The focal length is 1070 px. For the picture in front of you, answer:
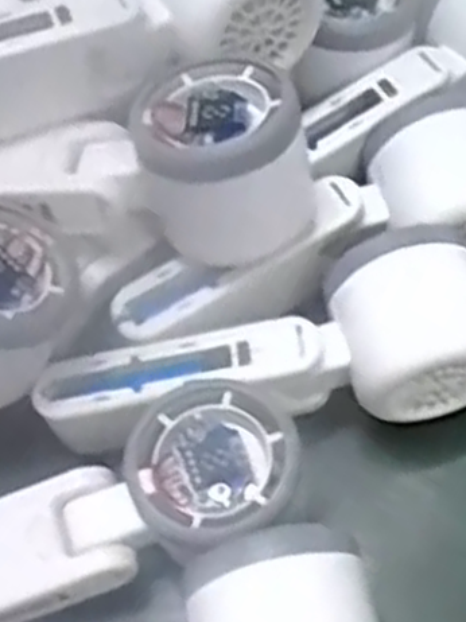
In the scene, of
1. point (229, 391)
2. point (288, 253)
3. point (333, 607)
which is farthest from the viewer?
point (288, 253)

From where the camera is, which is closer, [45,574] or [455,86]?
[45,574]

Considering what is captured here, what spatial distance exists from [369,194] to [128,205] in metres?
0.095

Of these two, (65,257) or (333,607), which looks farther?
(65,257)

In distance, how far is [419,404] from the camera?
1.261 ft

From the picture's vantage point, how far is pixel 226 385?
366 millimetres

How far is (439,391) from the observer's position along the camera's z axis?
0.382 m

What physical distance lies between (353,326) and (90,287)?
9.8 centimetres

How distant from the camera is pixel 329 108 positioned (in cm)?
42.8

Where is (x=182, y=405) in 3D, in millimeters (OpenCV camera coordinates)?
(-17, 32, 362)

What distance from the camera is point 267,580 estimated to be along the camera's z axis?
326mm

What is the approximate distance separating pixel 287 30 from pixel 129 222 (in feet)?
0.306

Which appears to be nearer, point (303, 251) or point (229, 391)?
point (229, 391)

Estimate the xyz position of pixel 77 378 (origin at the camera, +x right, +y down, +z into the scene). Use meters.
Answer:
(-0.056, 0.025, 0.386)

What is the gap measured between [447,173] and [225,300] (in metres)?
0.098

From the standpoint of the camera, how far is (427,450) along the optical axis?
396mm

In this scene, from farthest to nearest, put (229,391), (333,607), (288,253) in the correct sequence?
1. (288,253)
2. (229,391)
3. (333,607)

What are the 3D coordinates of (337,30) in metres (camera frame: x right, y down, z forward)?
(0.041, -0.110, 0.422)

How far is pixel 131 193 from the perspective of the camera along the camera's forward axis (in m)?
0.384

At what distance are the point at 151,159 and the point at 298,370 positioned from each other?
0.089 m

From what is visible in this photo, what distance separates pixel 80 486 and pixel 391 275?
0.428 ft

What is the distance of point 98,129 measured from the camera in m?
0.398

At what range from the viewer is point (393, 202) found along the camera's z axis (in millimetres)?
406
